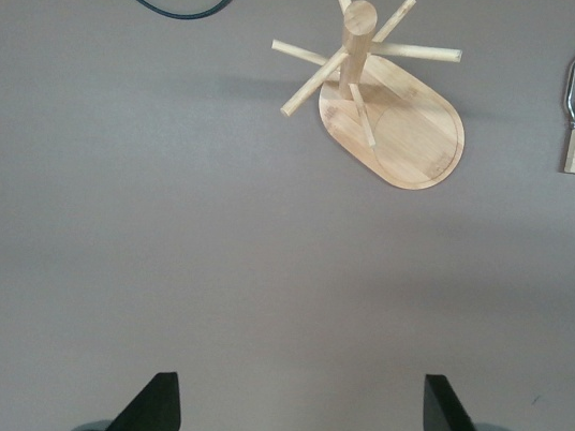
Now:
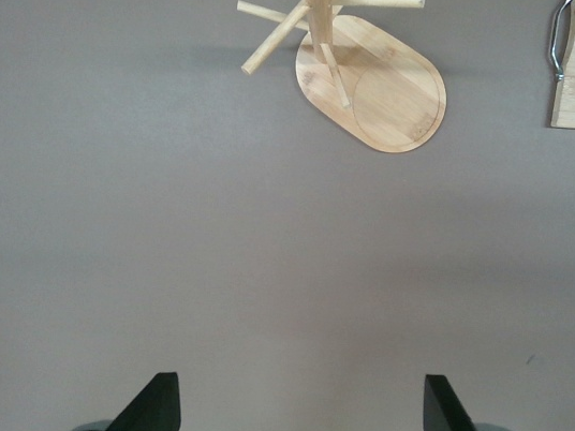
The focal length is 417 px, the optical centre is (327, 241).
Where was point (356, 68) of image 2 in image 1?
[378, 105]
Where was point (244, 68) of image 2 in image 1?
[283, 109]
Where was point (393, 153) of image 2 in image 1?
[409, 190]
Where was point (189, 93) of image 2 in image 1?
[212, 121]
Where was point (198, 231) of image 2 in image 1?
[212, 256]
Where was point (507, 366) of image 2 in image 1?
[513, 406]
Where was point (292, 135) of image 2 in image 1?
[311, 167]
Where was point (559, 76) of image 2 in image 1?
[574, 124]
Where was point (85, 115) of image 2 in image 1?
[107, 136]
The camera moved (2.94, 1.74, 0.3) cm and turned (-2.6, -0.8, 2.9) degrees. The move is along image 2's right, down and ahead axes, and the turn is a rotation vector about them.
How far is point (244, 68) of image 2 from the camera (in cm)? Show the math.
Same point in image 1: (283, 109)
Lens distortion: small
With the camera's turn undone = (283, 109) rotated by (2.6, 0.8, -2.9) degrees = (281, 90)
Shift in x = 281 - 244 = 37 px
Pixels from centre = 281 - 327 = -46 px
Depth = (focal length * move right - pixels from centre * move ahead) / shift = (417 * 2.94 - (-46) * 0.3) / 37 = (1225.98 - (-13.8)) / 37 = 1239.78 / 37 = 33.5 cm
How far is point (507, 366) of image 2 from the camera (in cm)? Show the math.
Same point in image 1: (513, 406)
Lens distortion: small
With the camera's turn undone = (513, 406) rotated by (2.6, 0.8, -2.9) degrees = (525, 376)
Shift in x = 525 - 507 = 18 px
Pixels from centre = 525 - 327 = 198 px
Depth = (focal length * move right - pixels from centre * move ahead) / shift = (417 * 2.94 - 198 * 0.3) / 18 = (1225.98 - 59.4) / 18 = 1166.58 / 18 = 64.8 cm
